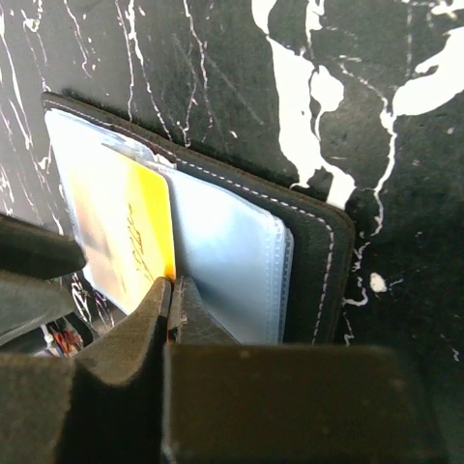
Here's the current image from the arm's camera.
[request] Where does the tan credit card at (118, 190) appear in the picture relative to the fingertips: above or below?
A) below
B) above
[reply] B
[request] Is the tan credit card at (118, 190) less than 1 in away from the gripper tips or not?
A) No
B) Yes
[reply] A
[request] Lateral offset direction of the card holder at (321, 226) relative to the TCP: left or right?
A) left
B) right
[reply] B
